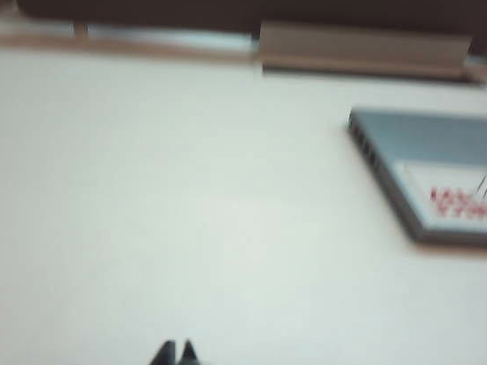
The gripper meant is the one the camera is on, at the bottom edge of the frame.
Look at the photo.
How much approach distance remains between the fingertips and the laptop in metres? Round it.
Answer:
0.30 meters or so.
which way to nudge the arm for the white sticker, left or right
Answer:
Looks like right.
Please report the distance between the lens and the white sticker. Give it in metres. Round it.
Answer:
It's 0.35 meters away.
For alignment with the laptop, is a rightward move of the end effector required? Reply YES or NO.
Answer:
YES
